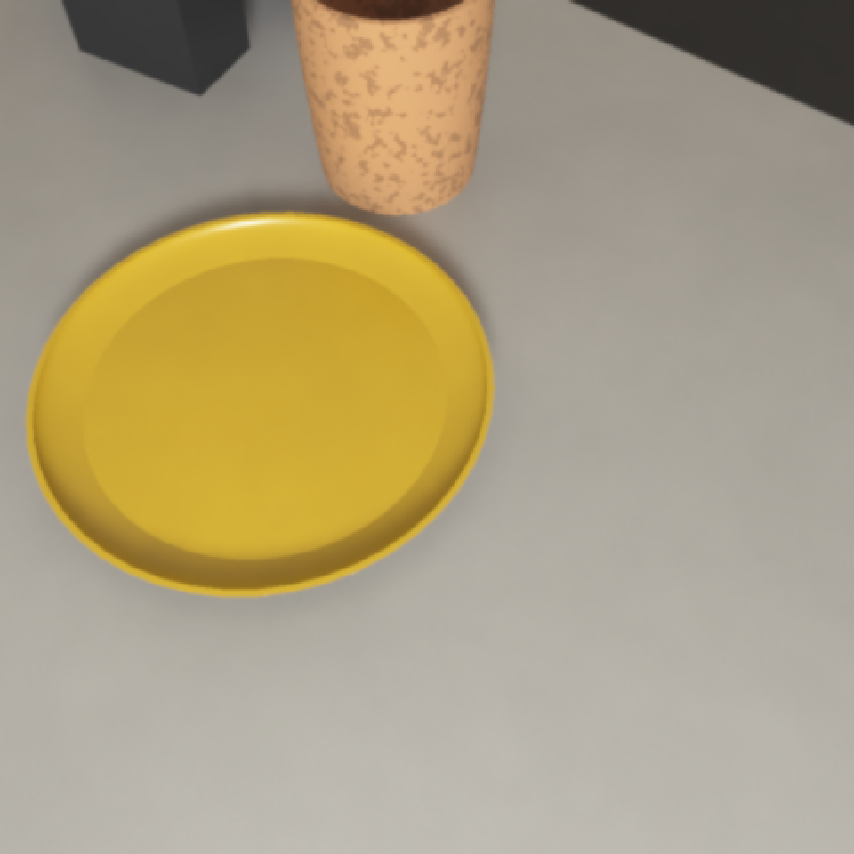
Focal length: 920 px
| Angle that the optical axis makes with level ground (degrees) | 58 |
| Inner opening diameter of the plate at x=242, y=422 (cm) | 13.9 |
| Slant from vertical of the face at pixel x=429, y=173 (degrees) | 4 |
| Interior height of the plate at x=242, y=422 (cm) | 0.8 |
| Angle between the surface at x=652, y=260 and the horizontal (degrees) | 0 |
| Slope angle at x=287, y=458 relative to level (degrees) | 0 |
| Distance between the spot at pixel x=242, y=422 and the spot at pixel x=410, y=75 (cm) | 11.9 |
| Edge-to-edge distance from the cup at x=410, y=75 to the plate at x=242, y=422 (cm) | 1.5 |
